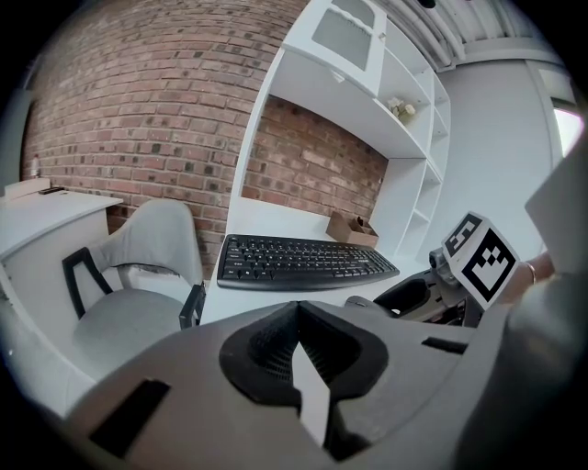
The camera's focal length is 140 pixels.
1. Is pixel (255, 271) further away from the camera than pixel (316, 110)?
No
2. Is pixel (179, 262) further away from the camera than pixel (302, 135)?
No
3. Is pixel (380, 306) further away from the camera than pixel (245, 214)?
No
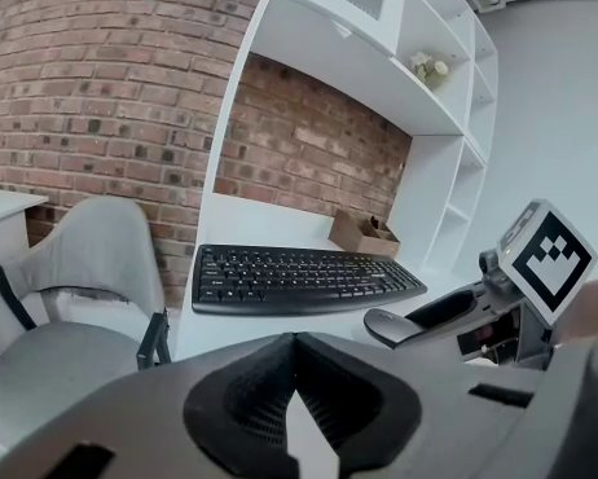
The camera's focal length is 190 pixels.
4. Is pixel (140, 135) further away from the camera than pixel (457, 294)?
Yes
5. Is pixel (306, 74) further away from the camera than pixel (429, 220)?
No
